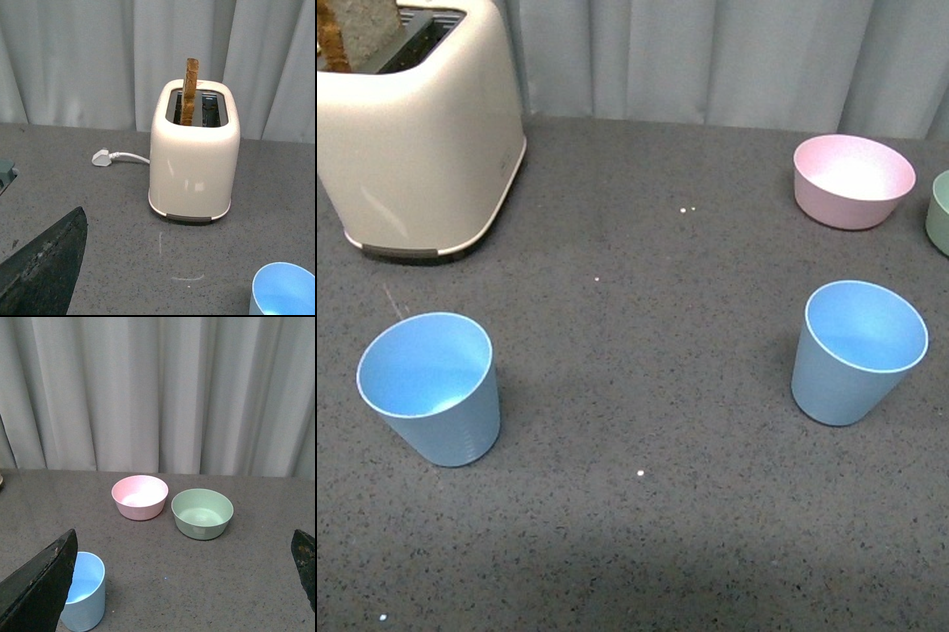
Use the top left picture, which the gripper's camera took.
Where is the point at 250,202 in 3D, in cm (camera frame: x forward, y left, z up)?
(51.9, -16.4, -8.0)

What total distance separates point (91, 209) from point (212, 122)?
24.5 centimetres

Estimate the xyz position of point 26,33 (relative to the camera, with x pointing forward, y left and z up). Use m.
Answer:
(0.665, 0.276, 0.262)

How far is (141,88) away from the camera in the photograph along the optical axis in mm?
685

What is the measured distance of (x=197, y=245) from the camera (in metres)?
0.44

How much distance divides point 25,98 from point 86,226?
729mm

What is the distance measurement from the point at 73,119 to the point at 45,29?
0.21 m

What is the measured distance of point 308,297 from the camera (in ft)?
1.02

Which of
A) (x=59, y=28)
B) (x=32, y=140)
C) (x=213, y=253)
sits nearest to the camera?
(x=213, y=253)

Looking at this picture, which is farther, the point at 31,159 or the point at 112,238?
the point at 31,159

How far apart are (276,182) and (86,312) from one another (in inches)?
15.83

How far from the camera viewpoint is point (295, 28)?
557mm

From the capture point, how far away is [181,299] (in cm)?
36.8

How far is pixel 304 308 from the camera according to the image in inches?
12.47

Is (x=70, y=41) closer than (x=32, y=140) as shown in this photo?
Yes

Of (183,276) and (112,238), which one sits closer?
(183,276)

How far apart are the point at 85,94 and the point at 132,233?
0.39m

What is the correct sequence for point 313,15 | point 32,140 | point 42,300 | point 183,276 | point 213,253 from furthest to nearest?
1. point 32,140
2. point 313,15
3. point 213,253
4. point 183,276
5. point 42,300

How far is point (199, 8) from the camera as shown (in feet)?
1.90

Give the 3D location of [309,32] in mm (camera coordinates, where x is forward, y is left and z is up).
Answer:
(558, -291, 240)

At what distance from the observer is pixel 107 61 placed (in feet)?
2.18

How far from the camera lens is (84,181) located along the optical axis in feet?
1.88

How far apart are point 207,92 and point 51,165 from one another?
0.34m
